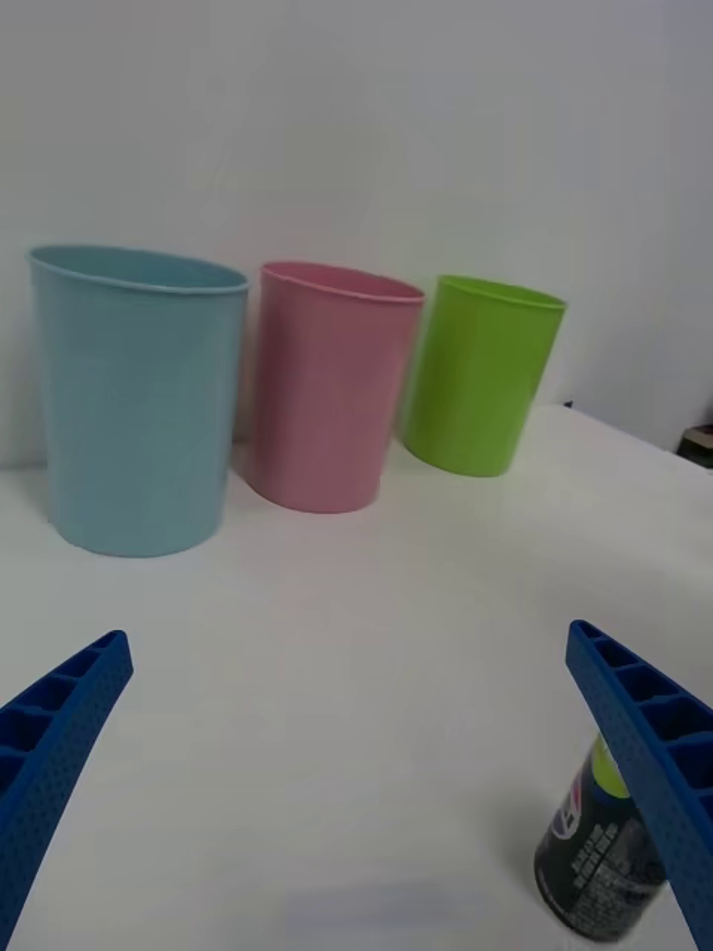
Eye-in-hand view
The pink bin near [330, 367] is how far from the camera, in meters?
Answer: 0.533 m
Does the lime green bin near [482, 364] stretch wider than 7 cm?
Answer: Yes
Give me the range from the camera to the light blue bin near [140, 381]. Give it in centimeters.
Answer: 41.9 cm
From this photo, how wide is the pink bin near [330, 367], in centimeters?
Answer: 14.0 cm
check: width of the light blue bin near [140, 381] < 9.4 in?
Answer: Yes
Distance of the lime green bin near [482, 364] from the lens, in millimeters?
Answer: 688 mm
